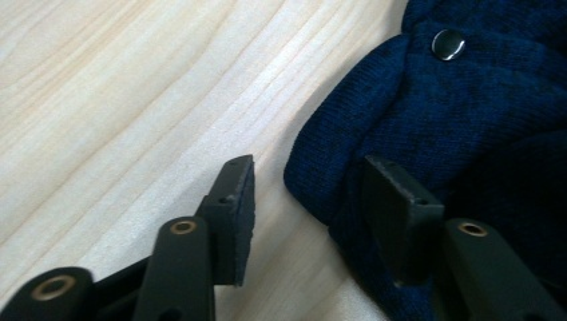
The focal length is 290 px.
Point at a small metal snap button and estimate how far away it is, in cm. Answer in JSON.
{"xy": [448, 43], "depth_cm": 11.6}
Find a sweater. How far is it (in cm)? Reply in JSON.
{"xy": [428, 121], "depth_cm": 9.8}
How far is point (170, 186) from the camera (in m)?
0.114
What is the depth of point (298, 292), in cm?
10.8
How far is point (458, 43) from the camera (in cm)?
11.9
